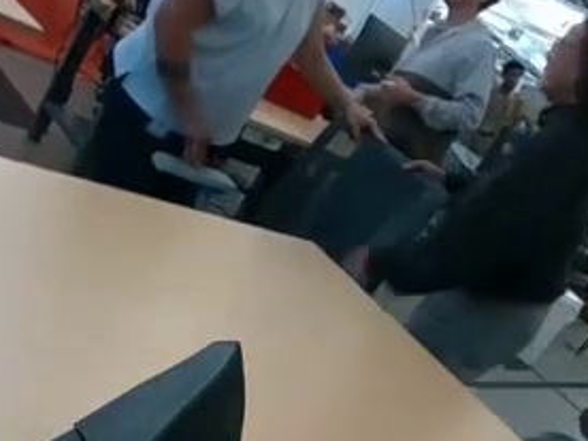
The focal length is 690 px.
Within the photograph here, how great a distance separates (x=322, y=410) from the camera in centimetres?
92.9

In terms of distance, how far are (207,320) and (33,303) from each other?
257 millimetres

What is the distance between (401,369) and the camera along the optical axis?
1200 mm

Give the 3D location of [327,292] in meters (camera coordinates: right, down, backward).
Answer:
(0.069, 0.145, -1.367)

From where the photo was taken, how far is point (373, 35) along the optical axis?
13.802 ft

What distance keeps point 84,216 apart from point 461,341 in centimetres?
84.5

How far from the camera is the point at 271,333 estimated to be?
1.068 metres

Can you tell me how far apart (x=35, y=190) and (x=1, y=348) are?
17.25 inches

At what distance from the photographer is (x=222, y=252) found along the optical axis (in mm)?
1269

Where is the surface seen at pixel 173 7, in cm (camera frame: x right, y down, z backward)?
(-26.8, -48.4, -163.4)

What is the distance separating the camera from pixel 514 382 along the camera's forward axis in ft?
13.766

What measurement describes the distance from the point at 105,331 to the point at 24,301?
95 millimetres

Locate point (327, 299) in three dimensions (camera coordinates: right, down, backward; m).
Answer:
(0.067, 0.153, -1.329)

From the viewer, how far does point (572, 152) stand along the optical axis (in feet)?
4.568

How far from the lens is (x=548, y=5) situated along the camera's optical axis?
5322 mm

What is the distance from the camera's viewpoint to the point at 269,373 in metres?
0.943

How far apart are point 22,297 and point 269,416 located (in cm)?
32.0

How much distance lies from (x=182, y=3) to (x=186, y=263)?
2.440ft
